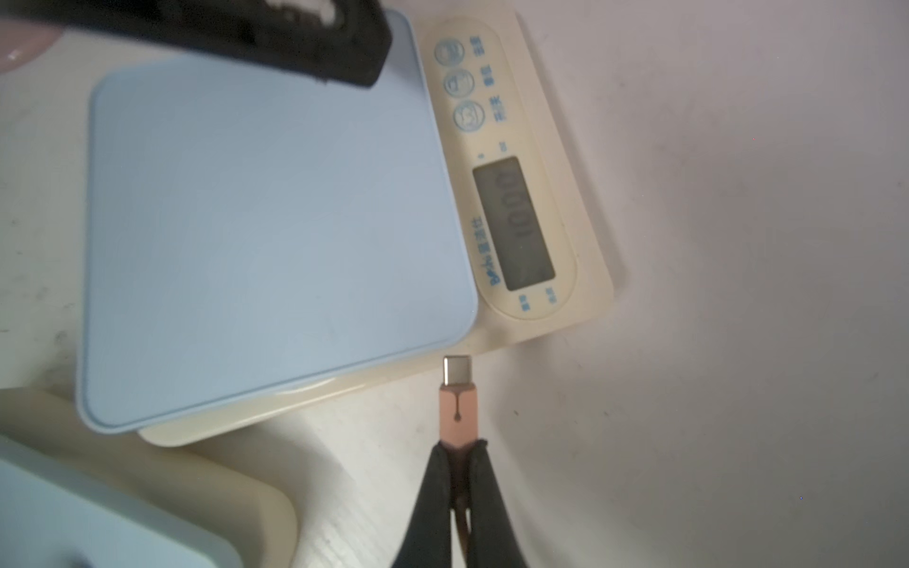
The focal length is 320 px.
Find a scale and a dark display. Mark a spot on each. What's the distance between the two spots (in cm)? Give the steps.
Scale: at (544, 285), depth ≈ 13.3 cm
Dark display: at (509, 211), depth ≈ 13.9 cm
Difference in the image plane ≈ 3.3 cm
Depth difference = 13.9 − 13.3 = 0.6 cm
Distance = √(difference in the image plane² + depth difference²) = √(3.3² + 0.6²) = 3.4 cm
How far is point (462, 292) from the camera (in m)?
0.102
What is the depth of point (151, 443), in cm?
11.6
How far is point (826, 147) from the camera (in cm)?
14.3
